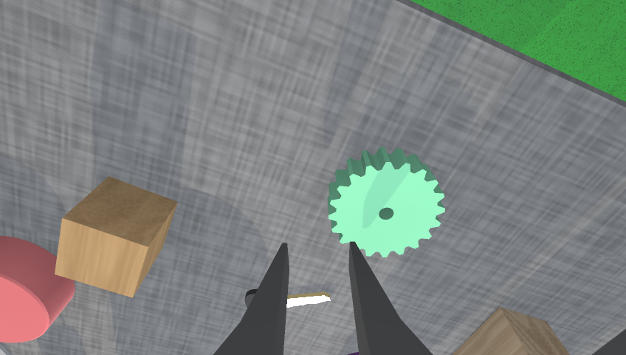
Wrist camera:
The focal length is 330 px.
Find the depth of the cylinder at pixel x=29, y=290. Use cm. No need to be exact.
From where the picture was taken, the cylinder at pixel x=29, y=290 is about 16 centimetres away.
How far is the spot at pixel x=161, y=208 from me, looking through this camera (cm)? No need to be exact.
In camera coordinates, the spot at pixel x=161, y=208 has a depth of 15 centimetres.
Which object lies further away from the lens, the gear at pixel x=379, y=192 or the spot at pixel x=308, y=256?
In terms of distance to the camera, between the gear at pixel x=379, y=192 and the spot at pixel x=308, y=256 the larger belongs to the spot at pixel x=308, y=256.
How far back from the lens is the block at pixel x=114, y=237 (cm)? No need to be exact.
The block at pixel x=114, y=237 sits 13 centimetres from the camera.
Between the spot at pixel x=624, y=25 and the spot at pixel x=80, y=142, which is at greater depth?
For the spot at pixel x=624, y=25 versus the spot at pixel x=80, y=142, the deeper object is the spot at pixel x=624, y=25.
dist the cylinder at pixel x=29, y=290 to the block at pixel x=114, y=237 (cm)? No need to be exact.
Going straight from the cylinder at pixel x=29, y=290 to the block at pixel x=114, y=237 covers 7 centimetres.
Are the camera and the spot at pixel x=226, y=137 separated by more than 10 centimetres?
yep
